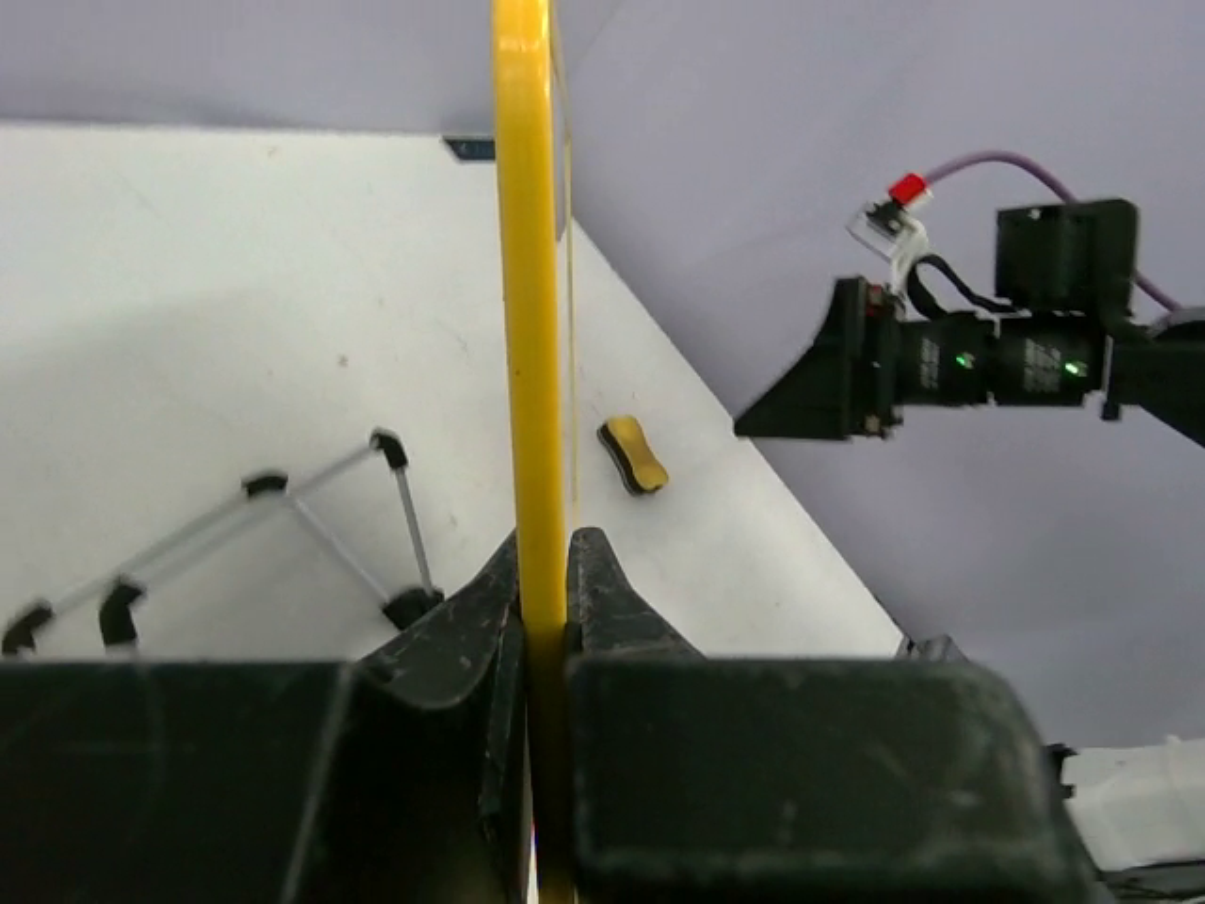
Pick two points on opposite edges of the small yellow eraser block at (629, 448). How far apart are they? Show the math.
Real span: about 7.3 cm
Endpoints: (612, 417), (652, 491)
Span in pixels = sqrt((652 - 612)^2 + (491 - 417)^2) = 84 px
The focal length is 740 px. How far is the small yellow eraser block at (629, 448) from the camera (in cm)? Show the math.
Distance from the camera = focal length * real span / span in pixels = 740 * 7.3 / 84 = 64.3 cm
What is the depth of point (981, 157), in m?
0.643
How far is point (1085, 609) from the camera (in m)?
0.731
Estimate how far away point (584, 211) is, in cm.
87.6
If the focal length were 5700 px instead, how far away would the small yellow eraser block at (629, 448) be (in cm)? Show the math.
Distance from the camera = focal length * real span / span in pixels = 5700 * 7.3 / 84 = 495.4 cm
